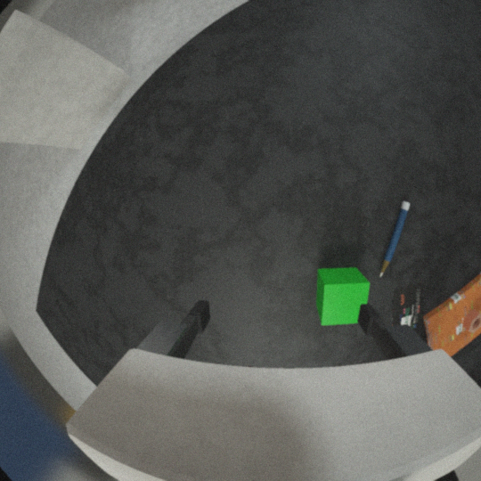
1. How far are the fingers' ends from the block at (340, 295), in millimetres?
About 111 mm.
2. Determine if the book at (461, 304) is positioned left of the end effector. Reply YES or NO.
NO.
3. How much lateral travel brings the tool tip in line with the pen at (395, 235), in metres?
Right by 0.153 m.
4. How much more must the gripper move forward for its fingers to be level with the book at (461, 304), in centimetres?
About 11.7 cm.
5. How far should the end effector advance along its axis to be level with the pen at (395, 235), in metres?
About 0.122 m.
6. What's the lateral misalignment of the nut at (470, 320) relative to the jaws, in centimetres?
Right by 34.7 cm.
